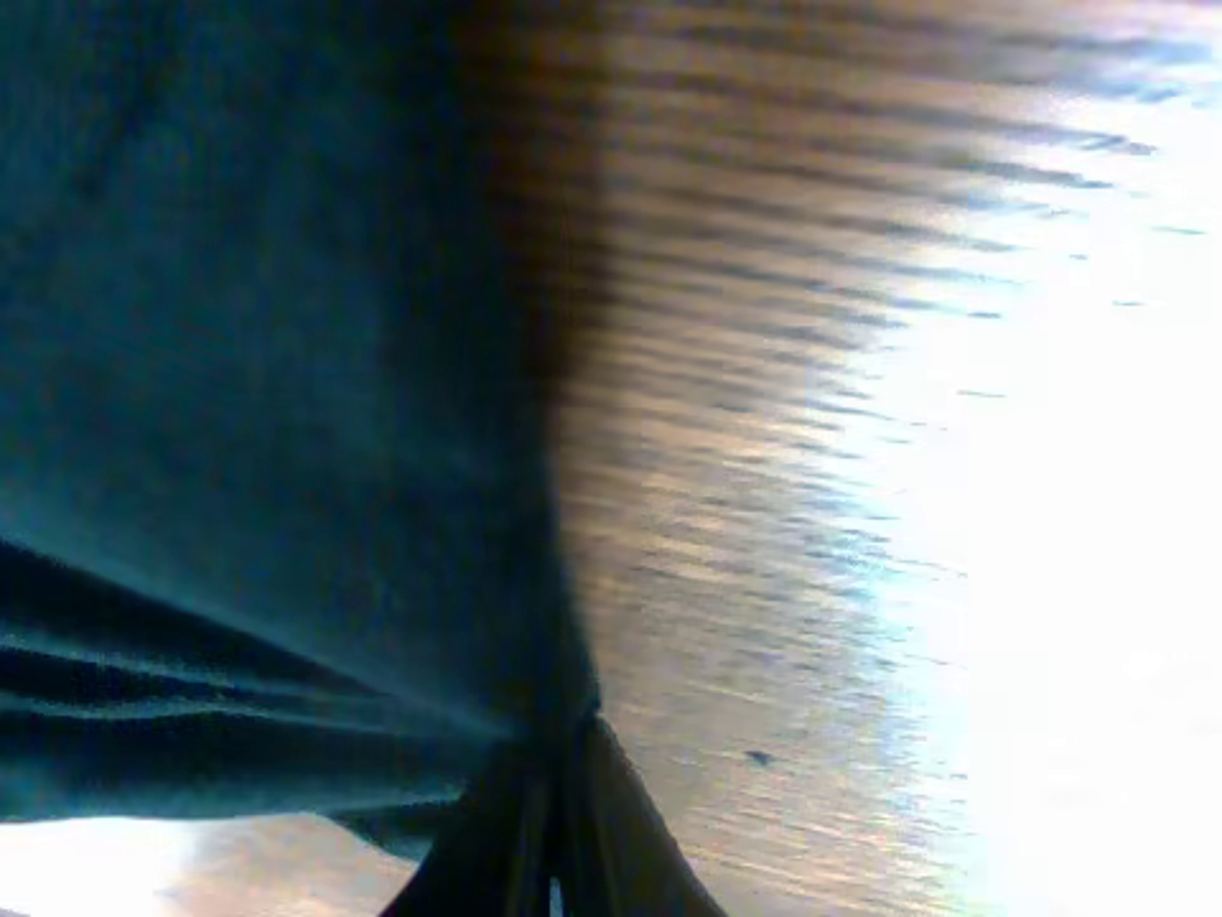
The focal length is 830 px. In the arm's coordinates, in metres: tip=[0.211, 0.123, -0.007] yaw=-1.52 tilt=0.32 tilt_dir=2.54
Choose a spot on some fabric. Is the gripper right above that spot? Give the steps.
Fabric: pixel (156, 582)
Going straight down, the gripper lands at: (554, 744)
Offset right in the picture: about -0.043 m
Offset up in the picture: about 0.021 m
Picture right, in the arm's axes = (cos(yaw), sin(yaw)) = (cos(-1.52), sin(-1.52)) = (0.051, -0.999)
Picture up, in the arm's axes = (-sin(yaw), cos(yaw)) = (0.999, 0.051)
Move = offset right * picture right + offset up * picture up = -0.043 * (0.051, -0.999) + 0.021 * (0.999, 0.051) = (0.019, 0.044) m
New position = tip + move = (0.211, 0.123) + (0.019, 0.044) = (0.230, 0.167) m
Distance to move = sqrt(0.019^2 + 0.044^2) = 0.048 m
Lined up (within 0.02 m)? 0.048 >= 0.02, so no
